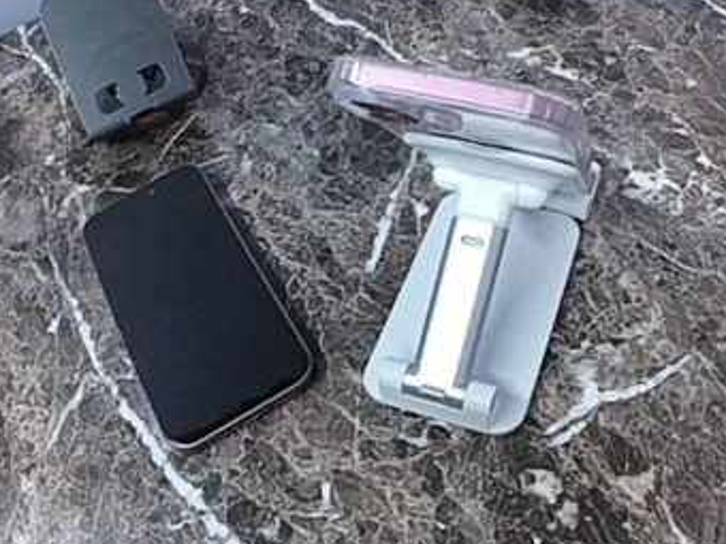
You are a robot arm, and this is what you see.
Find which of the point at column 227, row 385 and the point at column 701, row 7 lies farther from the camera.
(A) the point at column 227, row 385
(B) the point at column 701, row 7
B
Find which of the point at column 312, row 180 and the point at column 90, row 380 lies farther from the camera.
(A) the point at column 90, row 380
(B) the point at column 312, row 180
B
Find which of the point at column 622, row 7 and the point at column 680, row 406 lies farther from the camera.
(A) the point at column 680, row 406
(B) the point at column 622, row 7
B
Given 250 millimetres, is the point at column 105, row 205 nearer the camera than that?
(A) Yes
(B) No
B
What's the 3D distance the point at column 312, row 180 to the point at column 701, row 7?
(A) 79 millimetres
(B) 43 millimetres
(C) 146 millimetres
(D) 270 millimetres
D
